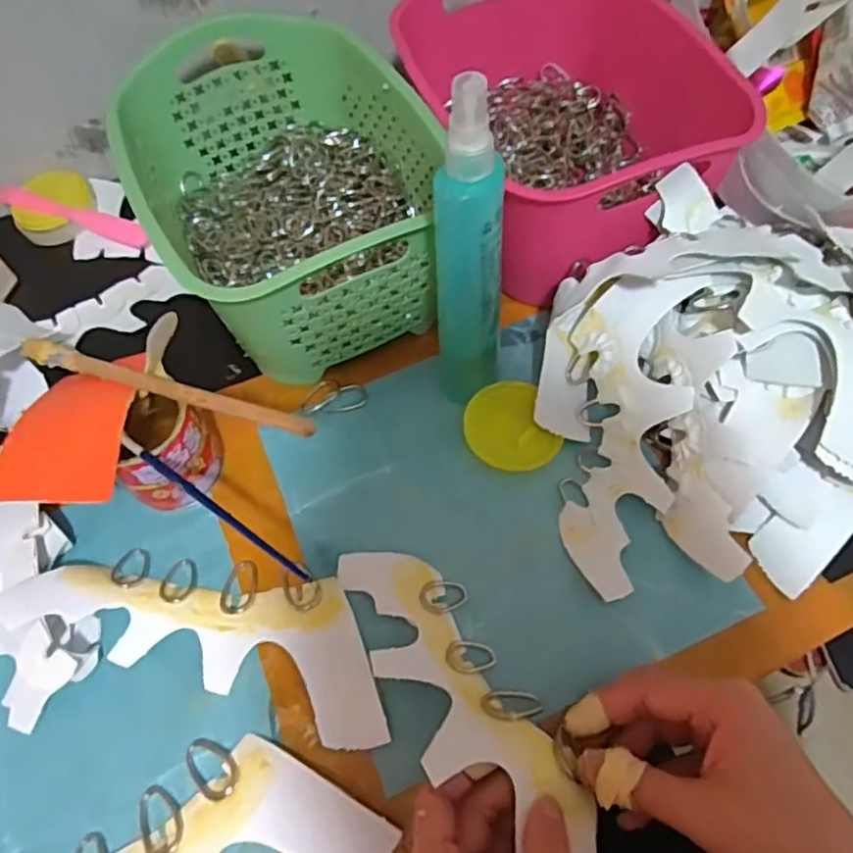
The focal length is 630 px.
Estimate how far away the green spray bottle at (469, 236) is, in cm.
35.2
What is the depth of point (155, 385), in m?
0.35
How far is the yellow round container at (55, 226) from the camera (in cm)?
55.4
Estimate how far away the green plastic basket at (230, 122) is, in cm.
46.9
